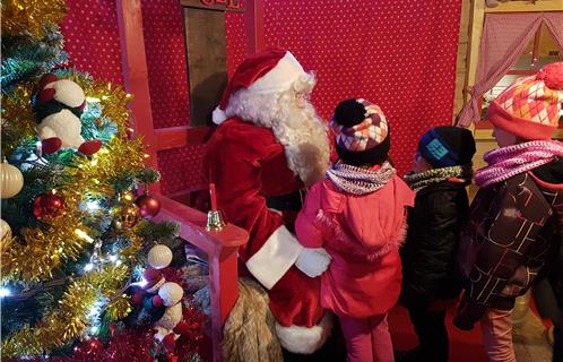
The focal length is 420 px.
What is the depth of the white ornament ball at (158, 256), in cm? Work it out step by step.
Endpoints: (147, 256), (172, 256)
True span ≈ 8.2 cm
Apparent span = 172 - 147 = 25 px
Distance = focal length · true span / apparent span = 420 · 8.2 / 25 = 137.8 cm
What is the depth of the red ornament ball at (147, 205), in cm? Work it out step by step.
Endpoints: (136, 204), (160, 204)
True span ≈ 7.7 cm
Apparent span = 160 - 136 = 24 px
Distance = focal length · true span / apparent span = 420 · 7.7 / 24 = 134.8 cm
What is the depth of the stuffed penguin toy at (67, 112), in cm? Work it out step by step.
Endpoints: (51, 73), (51, 153)
True span ≈ 21.4 cm
Apparent span = 153 - 73 = 80 px
Distance = focal length · true span / apparent span = 420 · 21.4 / 80 = 112.3 cm
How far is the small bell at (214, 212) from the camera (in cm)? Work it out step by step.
Endpoints: (213, 183), (209, 231)
True span ≈ 17.5 cm
Apparent span = √((213 - 209)² + (231 - 183)²) = 48 px
Distance = focal length · true span / apparent span = 420 · 17.5 / 48 = 153.1 cm
